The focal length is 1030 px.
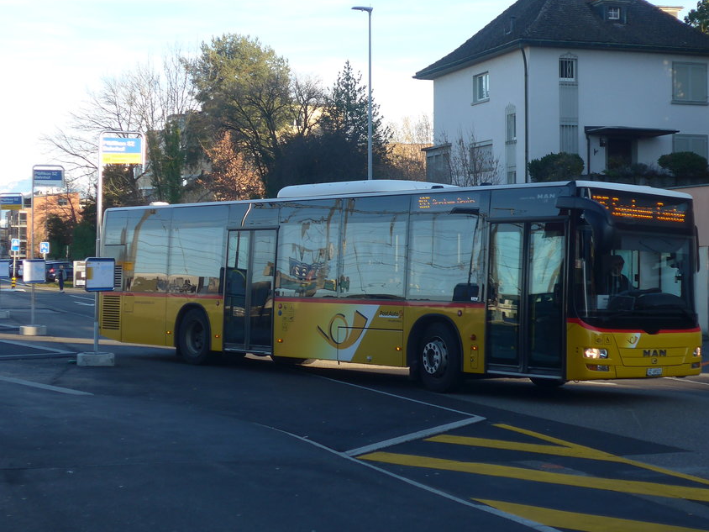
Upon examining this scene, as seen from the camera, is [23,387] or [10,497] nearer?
[10,497]

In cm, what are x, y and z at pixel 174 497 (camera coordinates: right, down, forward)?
(-138, 178, 812)

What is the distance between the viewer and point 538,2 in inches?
1793

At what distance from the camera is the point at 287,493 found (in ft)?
27.4

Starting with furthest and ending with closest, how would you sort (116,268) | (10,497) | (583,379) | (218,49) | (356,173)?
(218,49), (356,173), (116,268), (583,379), (10,497)

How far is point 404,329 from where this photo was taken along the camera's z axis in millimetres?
16394

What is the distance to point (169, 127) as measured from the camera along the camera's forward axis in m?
63.2

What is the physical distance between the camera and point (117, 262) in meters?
22.1

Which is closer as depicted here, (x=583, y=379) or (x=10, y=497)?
(x=10, y=497)

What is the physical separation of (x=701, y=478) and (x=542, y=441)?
7.45ft

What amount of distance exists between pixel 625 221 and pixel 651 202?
0.74 metres

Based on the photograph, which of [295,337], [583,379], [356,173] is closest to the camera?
[583,379]

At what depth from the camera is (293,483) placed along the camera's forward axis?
876 centimetres

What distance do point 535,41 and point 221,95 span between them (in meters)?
29.5

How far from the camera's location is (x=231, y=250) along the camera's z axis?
19.7 metres

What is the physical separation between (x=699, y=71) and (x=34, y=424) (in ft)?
129

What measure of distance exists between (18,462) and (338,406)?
552cm

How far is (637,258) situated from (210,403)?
632cm

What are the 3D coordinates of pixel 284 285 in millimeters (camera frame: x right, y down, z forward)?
(-1251, 342, 18638)

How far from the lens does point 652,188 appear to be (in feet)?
49.4

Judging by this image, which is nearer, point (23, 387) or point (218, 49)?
point (23, 387)

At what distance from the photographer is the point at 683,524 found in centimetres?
750

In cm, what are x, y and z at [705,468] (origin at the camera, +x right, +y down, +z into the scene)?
(337, 195, 988)
